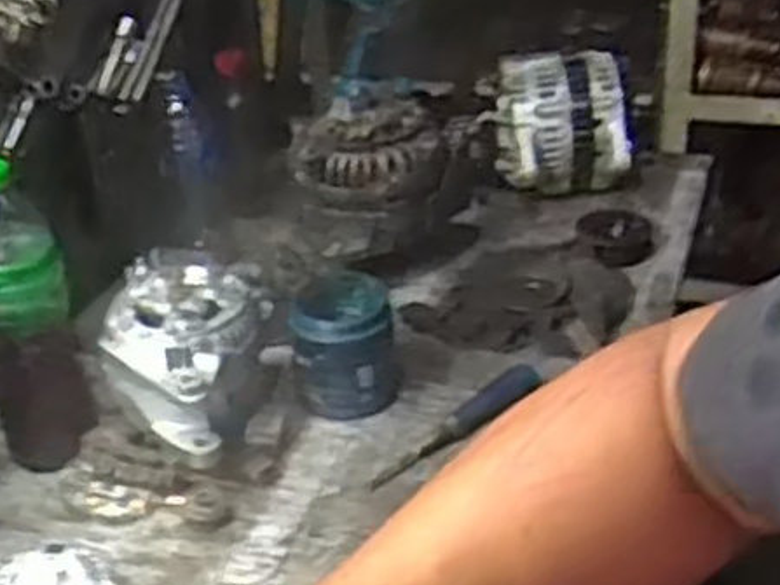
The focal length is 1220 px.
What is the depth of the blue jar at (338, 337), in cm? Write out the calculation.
Opposite edges: (344, 270), (344, 423)
True size ≈ 13.9 cm
Apparent size = 423 - 270 = 153 px
Depth = focal length * true size / apparent size = 1220 * 13.9 / 153 = 110.8 cm
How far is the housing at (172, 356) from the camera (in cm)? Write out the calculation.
Opposite edges: (192, 250), (192, 459)
True size ≈ 18.0 cm
Apparent size = 459 - 250 = 209 px
Depth = focal length * true size / apparent size = 1220 * 18.0 / 209 = 105.1 cm
